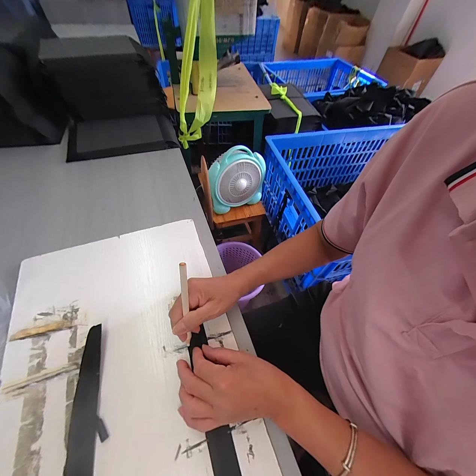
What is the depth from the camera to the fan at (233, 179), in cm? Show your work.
Edges: (236, 145), (236, 207)
True size across the view ≈ 23.9 cm
Size in pixels = 207 - 145 = 62 px
Focal length ≈ 220 px
Distance from the camera = focal length · true size / size in pixels = 220 · 23.9 / 62 = 84.8 cm
